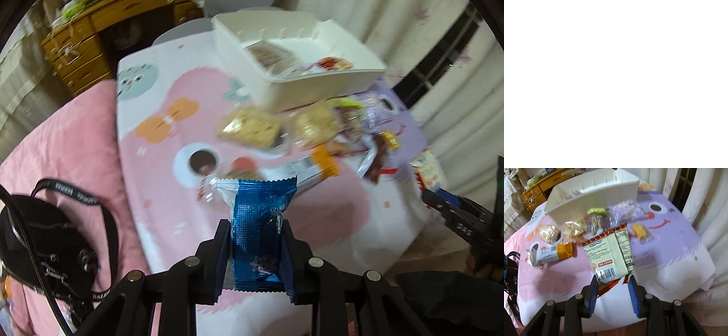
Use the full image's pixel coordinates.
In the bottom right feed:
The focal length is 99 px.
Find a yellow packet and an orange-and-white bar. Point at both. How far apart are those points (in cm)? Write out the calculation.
Yellow packet: at (639, 229), depth ~ 23.2 cm
Orange-and-white bar: at (551, 253), depth ~ 21.9 cm
Gap across the image ~ 23.1 cm
Depth gap = 23.2 - 21.9 = 1.3 cm
Straight-line distance = sqrt(gap across the image**2 + depth gap**2) = sqrt(23.1**2 + 1.3**2) = 23.1 cm
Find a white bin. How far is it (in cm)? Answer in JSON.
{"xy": [597, 200], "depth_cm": 25.8}
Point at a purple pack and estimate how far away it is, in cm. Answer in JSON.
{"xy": [626, 213], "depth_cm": 24.5}
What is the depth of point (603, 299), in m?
0.187
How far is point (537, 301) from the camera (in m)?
0.194
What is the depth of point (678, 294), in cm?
16.9
